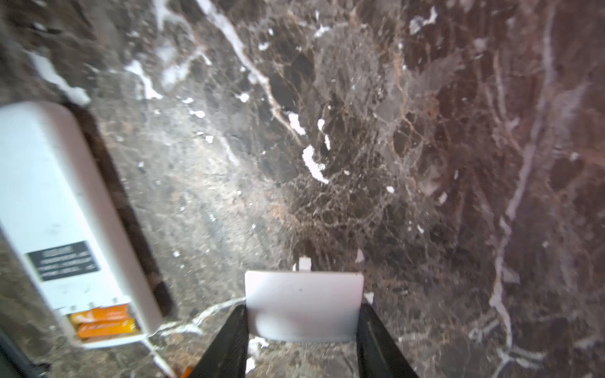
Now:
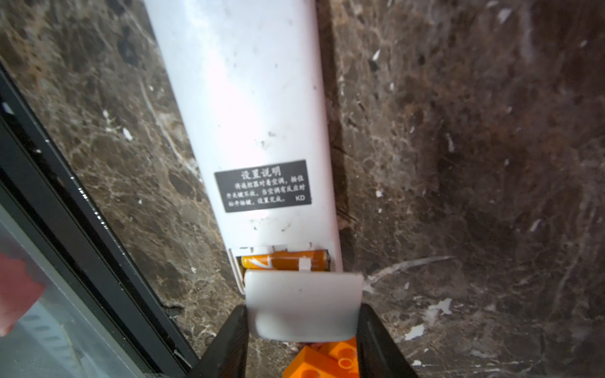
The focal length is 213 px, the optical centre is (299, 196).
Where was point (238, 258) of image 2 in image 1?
[68, 316]
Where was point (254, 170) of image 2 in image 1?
[53, 250]
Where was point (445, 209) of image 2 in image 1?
[228, 261]
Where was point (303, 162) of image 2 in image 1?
[84, 242]
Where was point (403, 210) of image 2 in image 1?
[199, 264]
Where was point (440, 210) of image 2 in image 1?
[224, 263]
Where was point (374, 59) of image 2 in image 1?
[140, 166]
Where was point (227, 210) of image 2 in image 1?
[42, 279]
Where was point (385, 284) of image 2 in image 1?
[208, 325]
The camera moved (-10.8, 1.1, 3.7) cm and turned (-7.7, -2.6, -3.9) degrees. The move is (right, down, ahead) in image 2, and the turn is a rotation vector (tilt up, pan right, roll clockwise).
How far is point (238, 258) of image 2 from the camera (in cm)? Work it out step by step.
Match in image 1: (68, 316)
Lens distortion: small, but non-square pixels can throw off triangulation
Depth ≈ 10.4 cm
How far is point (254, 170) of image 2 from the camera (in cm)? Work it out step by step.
Match in image 1: (53, 250)
Lens distortion: small
Without the rotation = (53, 250) rotated by (7.7, 2.6, 3.9) degrees = (77, 203)
Parallax in x = 77 - 254 = -177 px
Pixels from centre = 77 - 299 = -222 px
Depth = (focal length · move right - pixels from centre · move ahead) / parallax = (213 · (-10.8) - (-222) · 3.7) / (-177) = (-2300.4 - (-821.4)) / (-177) = -1479 / (-177) = 8.4 cm
